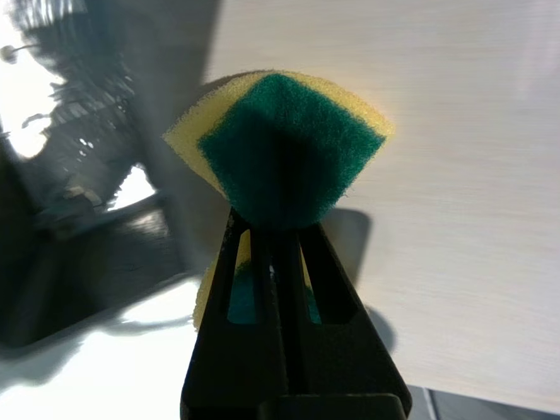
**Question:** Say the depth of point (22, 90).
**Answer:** ~0.382 m

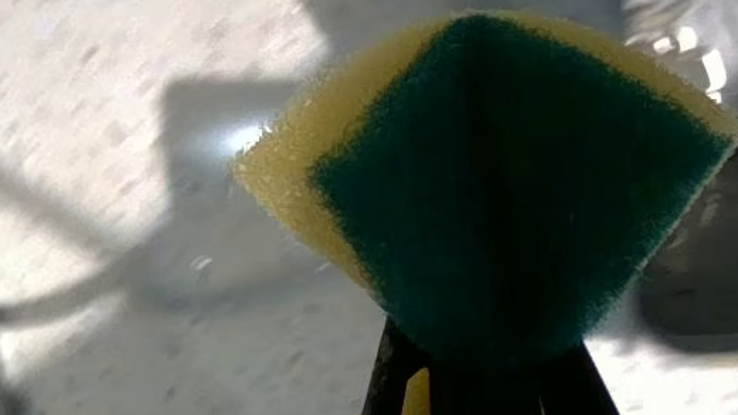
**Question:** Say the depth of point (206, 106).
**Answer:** ~0.222 m

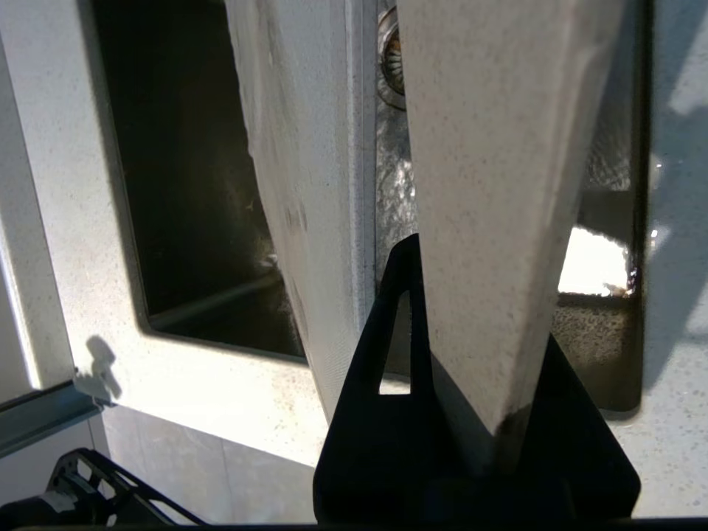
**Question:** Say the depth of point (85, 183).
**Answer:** ~0.551 m

